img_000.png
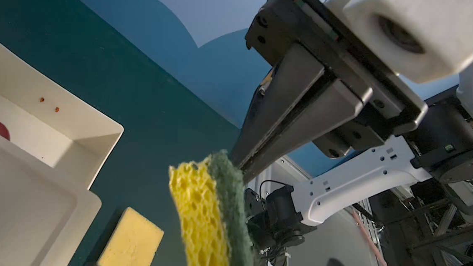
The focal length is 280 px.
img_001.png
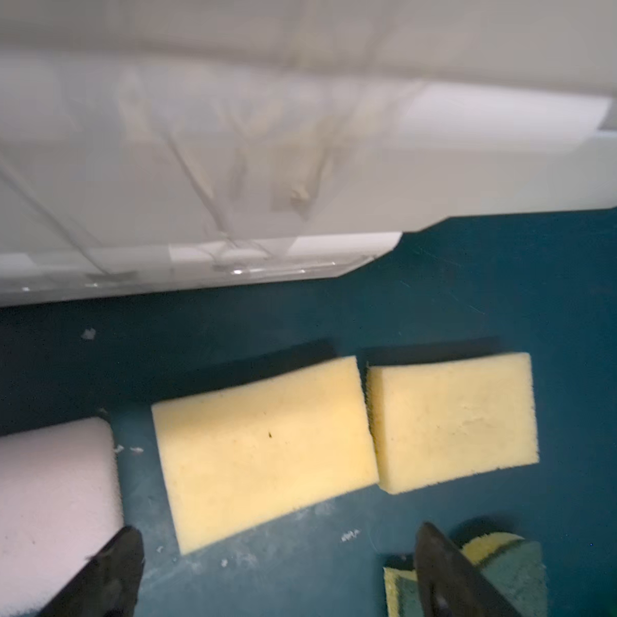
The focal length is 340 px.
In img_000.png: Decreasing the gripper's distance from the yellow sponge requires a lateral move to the left.
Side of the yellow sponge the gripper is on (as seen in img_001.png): left
